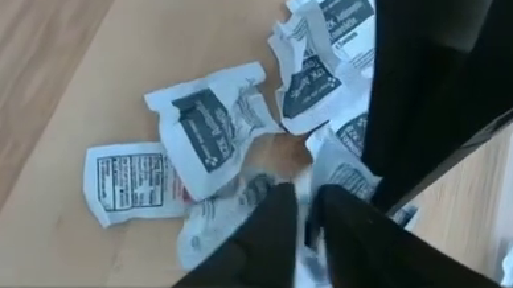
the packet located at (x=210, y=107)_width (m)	0.05
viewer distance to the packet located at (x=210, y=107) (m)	0.18
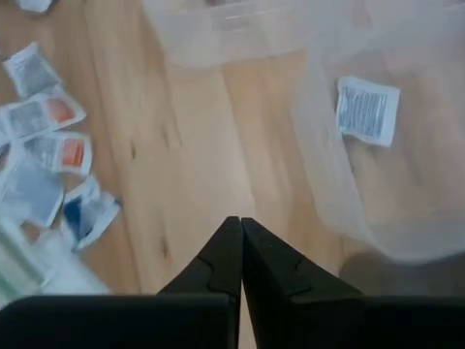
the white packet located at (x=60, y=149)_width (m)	0.03
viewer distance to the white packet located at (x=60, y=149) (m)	0.24
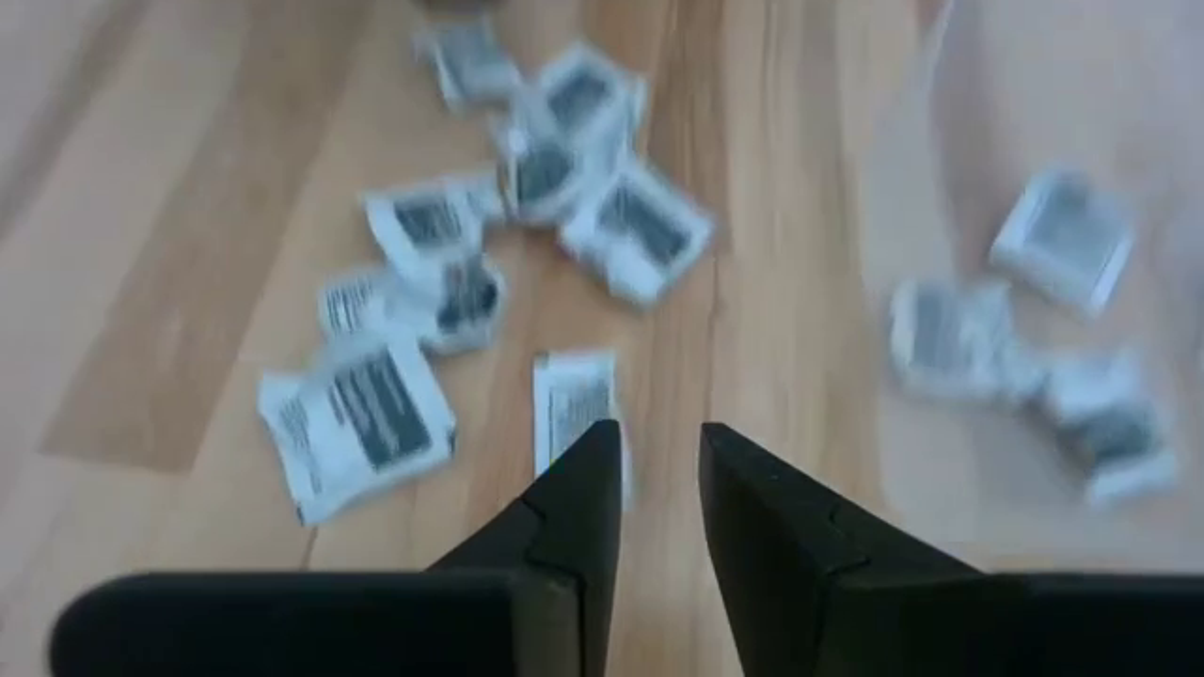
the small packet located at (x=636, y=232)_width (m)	0.05
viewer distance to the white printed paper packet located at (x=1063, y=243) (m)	0.25
